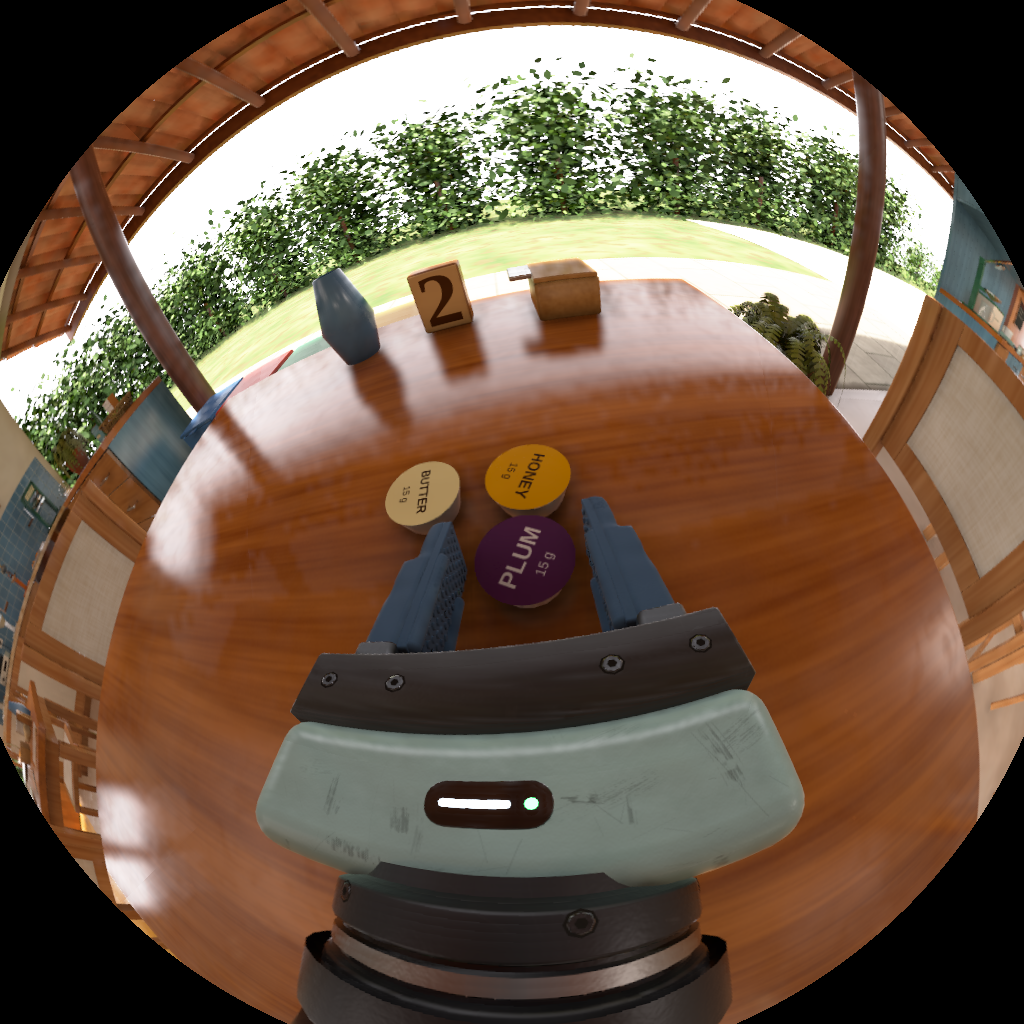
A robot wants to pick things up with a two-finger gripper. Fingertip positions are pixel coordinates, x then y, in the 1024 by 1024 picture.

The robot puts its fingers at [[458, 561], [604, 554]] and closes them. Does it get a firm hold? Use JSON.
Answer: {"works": true}

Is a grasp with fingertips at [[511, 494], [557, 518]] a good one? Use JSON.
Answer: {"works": false, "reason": "finger_hits_object"}

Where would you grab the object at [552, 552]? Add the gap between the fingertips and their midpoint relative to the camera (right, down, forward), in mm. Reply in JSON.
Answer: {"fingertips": [[475, 530], [587, 524]], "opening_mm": 58, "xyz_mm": [9, 8, 170]}

